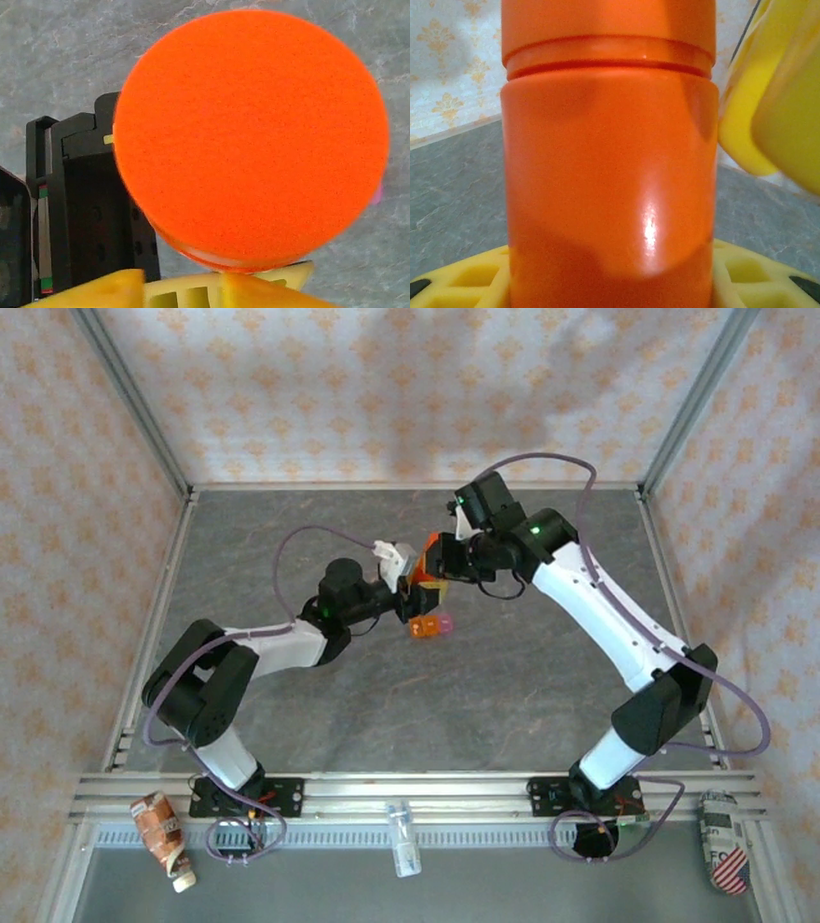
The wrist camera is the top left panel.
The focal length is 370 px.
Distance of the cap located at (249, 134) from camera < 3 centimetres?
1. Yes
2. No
2.
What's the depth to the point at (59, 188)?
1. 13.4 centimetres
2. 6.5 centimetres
1.
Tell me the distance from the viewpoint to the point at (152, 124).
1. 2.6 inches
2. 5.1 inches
1.
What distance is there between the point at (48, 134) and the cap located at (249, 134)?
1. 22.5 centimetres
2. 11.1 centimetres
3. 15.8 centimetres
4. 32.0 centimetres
2.
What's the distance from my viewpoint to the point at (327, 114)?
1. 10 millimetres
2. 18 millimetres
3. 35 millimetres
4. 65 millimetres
4.
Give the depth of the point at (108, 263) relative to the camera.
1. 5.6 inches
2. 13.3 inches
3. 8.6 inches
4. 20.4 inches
1.
